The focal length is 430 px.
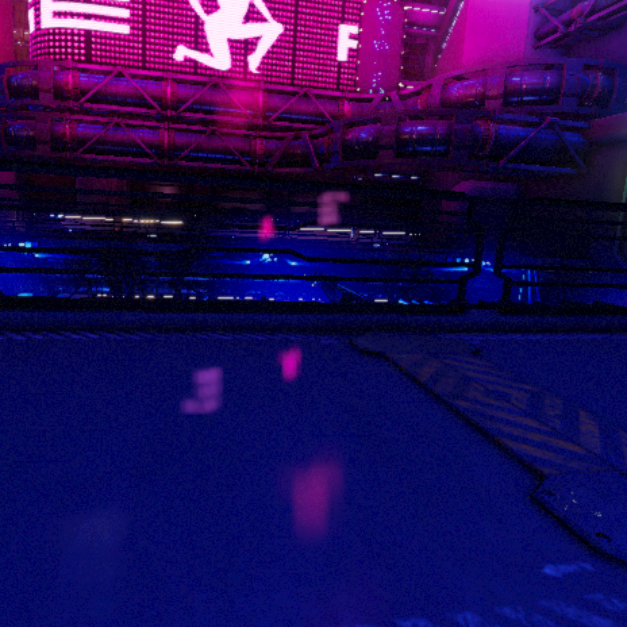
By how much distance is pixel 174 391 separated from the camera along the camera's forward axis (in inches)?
101

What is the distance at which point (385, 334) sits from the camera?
164 inches

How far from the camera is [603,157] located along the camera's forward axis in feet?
62.5

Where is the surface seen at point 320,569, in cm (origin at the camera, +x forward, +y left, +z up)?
(140, -1, -78)

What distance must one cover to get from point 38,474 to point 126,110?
2481cm

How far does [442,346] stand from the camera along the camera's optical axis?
389cm

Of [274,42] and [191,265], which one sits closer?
[191,265]

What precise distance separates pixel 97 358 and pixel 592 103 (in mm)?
23840

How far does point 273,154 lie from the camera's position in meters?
24.0

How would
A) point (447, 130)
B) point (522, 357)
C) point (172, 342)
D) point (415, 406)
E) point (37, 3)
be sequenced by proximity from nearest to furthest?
point (415, 406) → point (172, 342) → point (522, 357) → point (447, 130) → point (37, 3)

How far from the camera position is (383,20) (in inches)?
1005

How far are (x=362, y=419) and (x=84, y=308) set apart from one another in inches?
109

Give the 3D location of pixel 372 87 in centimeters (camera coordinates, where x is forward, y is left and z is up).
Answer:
(2627, -354, 1406)

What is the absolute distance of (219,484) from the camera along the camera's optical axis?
1748 mm

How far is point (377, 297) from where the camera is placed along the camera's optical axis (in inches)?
793

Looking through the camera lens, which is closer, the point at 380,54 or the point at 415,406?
the point at 415,406

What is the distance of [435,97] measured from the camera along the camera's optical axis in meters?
21.6

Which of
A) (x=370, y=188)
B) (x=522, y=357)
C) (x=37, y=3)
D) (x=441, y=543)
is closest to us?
(x=441, y=543)

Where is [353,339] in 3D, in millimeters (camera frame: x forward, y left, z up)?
(3886, -333, -217)

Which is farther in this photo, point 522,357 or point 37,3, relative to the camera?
point 37,3

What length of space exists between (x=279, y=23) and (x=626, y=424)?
2791cm

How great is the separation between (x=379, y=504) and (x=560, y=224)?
23103mm

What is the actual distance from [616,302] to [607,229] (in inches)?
132
